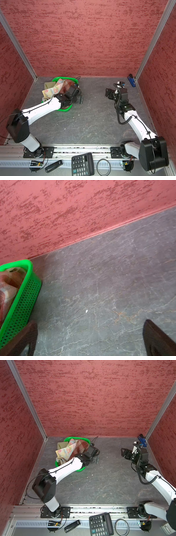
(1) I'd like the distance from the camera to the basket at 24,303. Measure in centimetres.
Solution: 39.5 centimeters.
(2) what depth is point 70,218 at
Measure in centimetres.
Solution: 45.7 centimeters.
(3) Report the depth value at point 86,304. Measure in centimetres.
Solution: 35.7 centimeters.
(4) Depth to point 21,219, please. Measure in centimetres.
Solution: 46.8 centimeters.
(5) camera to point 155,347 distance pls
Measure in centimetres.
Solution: 8.1 centimeters.
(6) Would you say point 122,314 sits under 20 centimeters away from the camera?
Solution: No.
